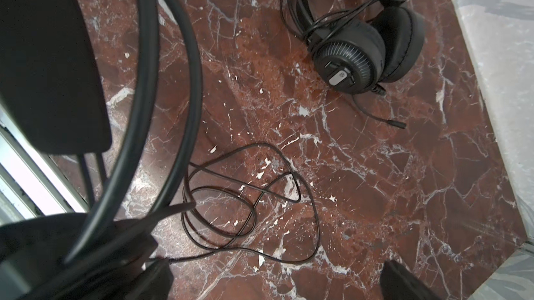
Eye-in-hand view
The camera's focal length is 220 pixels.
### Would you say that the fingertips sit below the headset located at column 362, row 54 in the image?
yes

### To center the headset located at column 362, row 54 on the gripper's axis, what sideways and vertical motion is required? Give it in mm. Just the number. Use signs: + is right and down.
118, -63

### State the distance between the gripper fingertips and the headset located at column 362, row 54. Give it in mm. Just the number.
268

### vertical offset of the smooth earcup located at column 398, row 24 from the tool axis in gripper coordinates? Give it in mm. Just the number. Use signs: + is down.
-96

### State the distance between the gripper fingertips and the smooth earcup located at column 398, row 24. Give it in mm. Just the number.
335

